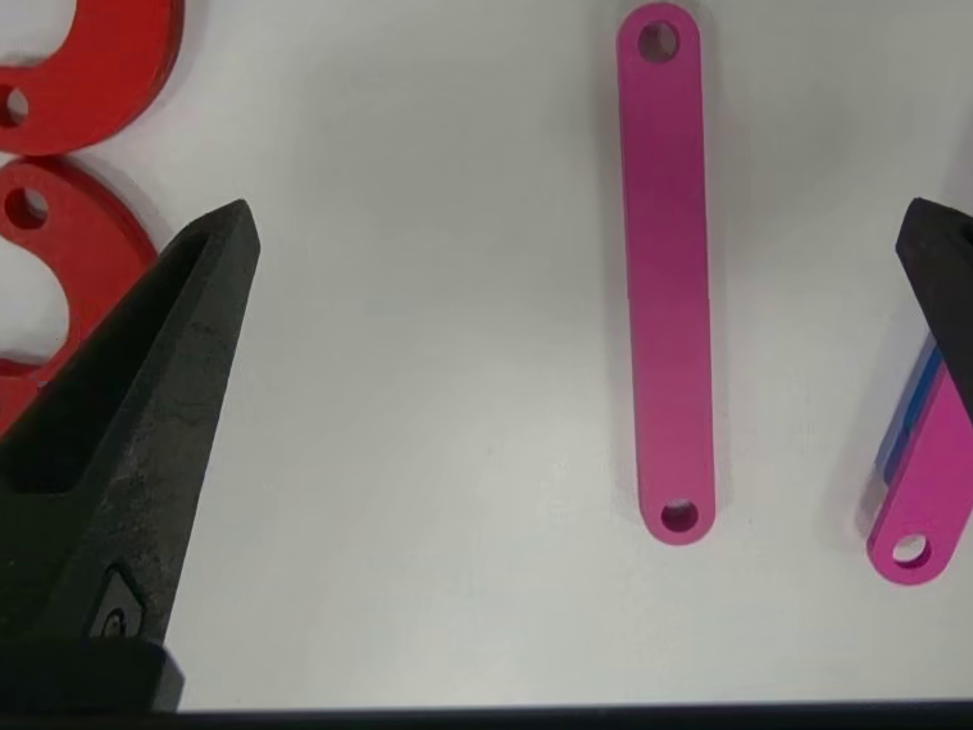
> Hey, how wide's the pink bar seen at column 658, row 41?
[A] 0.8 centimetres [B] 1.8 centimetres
B
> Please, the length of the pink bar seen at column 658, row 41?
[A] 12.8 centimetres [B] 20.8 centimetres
A
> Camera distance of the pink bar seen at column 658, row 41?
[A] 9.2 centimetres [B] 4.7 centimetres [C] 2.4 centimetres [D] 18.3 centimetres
D
